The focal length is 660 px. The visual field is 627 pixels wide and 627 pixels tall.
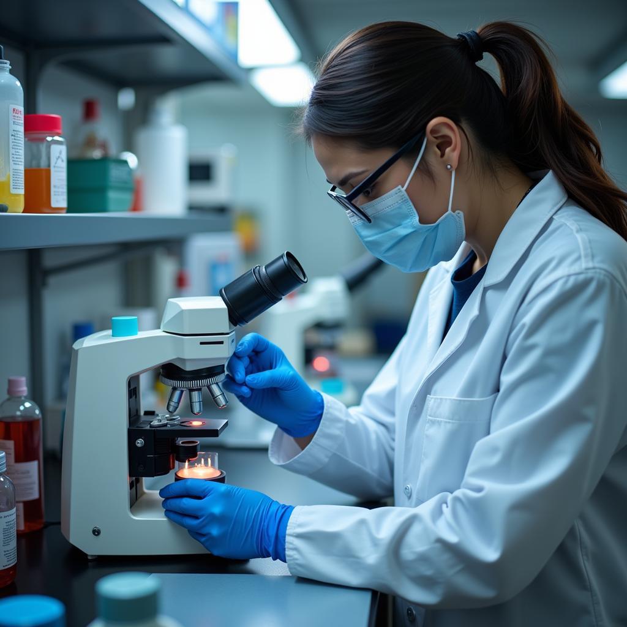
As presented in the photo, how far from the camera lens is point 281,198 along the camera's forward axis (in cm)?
547

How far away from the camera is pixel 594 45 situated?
3615 mm

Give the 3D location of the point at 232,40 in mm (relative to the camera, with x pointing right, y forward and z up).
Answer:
(-232, 1881, 782)

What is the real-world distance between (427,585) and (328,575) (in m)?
0.14

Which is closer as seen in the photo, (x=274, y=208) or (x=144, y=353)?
(x=144, y=353)

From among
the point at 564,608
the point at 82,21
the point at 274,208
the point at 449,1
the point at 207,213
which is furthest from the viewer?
the point at 274,208

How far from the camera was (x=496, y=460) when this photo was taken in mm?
884

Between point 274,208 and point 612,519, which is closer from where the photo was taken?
point 612,519

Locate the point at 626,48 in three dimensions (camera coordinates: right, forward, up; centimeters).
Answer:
(169, 355, 143)

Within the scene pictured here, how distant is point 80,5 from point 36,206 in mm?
399

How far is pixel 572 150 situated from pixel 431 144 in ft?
0.85

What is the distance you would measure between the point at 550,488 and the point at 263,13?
1.39 metres

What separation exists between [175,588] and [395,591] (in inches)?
12.4

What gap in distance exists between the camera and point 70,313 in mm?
1808

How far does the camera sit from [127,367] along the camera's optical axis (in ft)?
3.42

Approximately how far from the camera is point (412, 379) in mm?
1258

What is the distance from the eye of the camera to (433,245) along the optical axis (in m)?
1.16

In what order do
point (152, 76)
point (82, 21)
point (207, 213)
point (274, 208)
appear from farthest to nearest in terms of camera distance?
point (274, 208) > point (207, 213) > point (152, 76) > point (82, 21)

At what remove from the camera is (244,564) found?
41.2 inches

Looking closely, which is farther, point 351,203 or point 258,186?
point 258,186

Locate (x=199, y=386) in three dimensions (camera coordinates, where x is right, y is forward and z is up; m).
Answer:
(-0.18, 1.06, -0.12)

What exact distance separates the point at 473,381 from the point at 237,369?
44cm

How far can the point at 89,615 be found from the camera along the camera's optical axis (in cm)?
89
